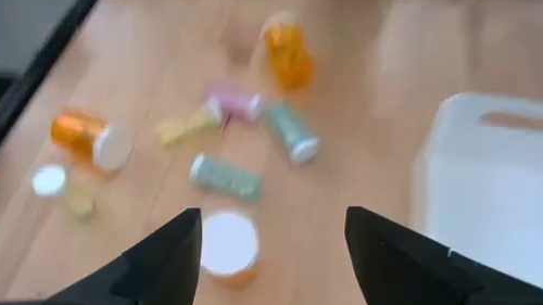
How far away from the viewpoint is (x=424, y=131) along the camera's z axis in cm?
36.5

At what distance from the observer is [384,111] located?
37.7cm

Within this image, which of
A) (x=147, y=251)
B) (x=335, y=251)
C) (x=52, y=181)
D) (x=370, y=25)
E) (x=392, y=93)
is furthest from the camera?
(x=370, y=25)

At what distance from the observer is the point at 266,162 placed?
34.6 centimetres

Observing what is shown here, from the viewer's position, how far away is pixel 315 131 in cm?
36.4

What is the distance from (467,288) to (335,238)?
0.251 m

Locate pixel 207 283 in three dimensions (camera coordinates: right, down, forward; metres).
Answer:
(-0.053, 0.109, 0.288)

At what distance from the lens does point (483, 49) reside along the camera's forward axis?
42.1 centimetres

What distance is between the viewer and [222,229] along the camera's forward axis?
245mm

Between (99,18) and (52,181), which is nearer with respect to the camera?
(52,181)

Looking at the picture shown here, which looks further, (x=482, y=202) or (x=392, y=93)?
(x=392, y=93)

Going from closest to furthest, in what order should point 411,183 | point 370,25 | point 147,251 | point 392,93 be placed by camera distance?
point 147,251 → point 411,183 → point 392,93 → point 370,25

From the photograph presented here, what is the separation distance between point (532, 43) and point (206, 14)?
38.2 centimetres

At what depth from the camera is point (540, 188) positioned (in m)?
0.332

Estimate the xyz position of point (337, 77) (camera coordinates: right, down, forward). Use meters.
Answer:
(0.071, -0.082, 0.400)

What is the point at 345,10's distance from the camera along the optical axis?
0.455 metres

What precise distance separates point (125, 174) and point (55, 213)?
0.072 metres

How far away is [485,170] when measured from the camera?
0.339 metres

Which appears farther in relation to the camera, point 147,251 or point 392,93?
point 392,93

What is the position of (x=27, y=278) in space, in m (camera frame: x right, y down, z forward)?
(-0.210, 0.108, 0.286)

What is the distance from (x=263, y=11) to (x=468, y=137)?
281mm

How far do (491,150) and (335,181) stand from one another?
13.7 cm

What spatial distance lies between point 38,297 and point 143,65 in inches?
10.40
